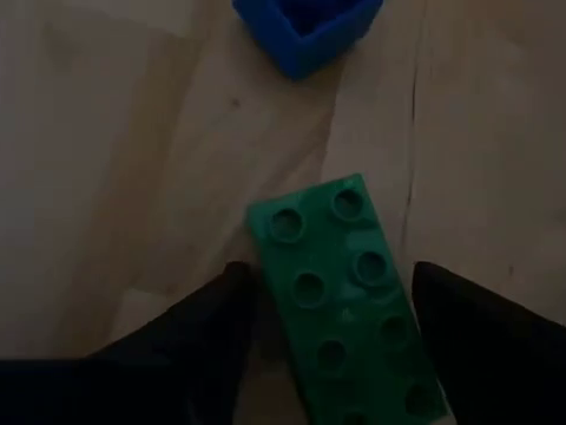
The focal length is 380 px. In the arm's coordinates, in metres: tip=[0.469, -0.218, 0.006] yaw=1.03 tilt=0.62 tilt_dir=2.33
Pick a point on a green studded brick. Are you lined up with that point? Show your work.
Green studded brick: pixel (334, 307)
Where the gripper would land if it went straight down: (336, 282)
Error right in the image ≈ -0.004 m
Error up in the image ≈ -0.007 m
Image right, in the arm's axes = (cos(yaw), sin(yaw)) = (cos(1.03), sin(1.03)) = (0.515, 0.857)
Image up, in the arm's axes = (-sin(yaw), cos(yaw)) = (-0.857, 0.515)
Move = error right × image right + error up × image up = -0.004 × (0.515, 0.857) + (-0.007) × (-0.857, 0.515) = (0.004, -0.007) m
Target = tip + move = (0.469, -0.218) + (0.004, -0.007) = (0.473, -0.225) m
Length of the move = √(0.004² + (-0.007)²) = 0.008 m
Lined up (within 0.02 m)? 0.008 < 0.02, so yes
